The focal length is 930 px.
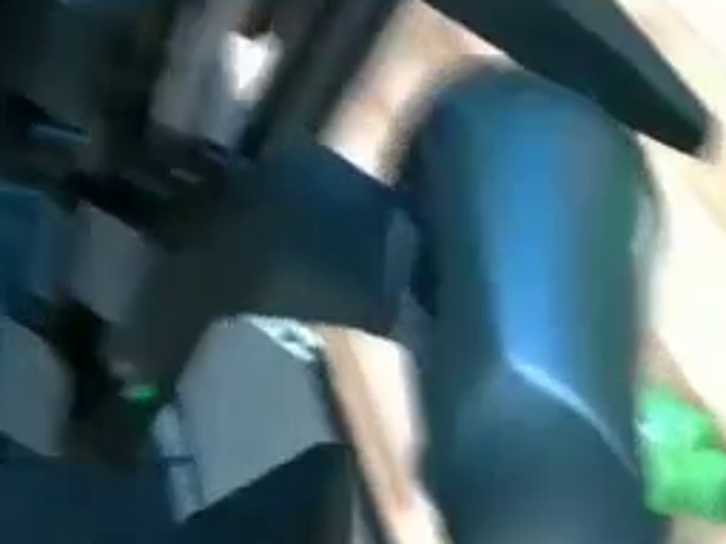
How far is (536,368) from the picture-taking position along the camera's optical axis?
0.262ft

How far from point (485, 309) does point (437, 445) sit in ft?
0.046

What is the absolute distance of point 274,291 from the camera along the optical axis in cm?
16.9

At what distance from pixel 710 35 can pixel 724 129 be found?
4.0 centimetres

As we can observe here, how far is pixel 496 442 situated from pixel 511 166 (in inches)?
1.57

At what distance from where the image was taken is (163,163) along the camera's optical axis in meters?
0.175

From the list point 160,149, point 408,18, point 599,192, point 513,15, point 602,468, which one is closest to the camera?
point 602,468

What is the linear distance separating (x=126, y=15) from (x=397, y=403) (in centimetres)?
35.2

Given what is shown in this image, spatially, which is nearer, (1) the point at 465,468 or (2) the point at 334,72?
(1) the point at 465,468

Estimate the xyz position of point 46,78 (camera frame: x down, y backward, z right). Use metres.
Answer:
(-0.028, -0.149, -0.045)

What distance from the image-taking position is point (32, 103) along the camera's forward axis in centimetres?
15.5

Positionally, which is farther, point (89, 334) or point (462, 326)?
point (89, 334)

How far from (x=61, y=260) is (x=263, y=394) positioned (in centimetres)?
44.1

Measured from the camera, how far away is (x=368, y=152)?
0.545 metres

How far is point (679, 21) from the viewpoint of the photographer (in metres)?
0.361

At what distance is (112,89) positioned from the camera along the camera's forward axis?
0.507 feet

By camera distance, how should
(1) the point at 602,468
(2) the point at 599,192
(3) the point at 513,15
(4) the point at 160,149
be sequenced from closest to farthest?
(1) the point at 602,468, (2) the point at 599,192, (3) the point at 513,15, (4) the point at 160,149

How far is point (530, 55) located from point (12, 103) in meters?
0.079

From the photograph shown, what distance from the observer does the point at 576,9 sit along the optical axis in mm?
131

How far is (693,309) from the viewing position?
32.9 centimetres

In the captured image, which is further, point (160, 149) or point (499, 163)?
point (160, 149)

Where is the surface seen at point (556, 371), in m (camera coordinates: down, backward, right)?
(0.009, -0.080, 0.017)

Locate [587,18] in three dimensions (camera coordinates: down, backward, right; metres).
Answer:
(-0.036, -0.132, 0.032)
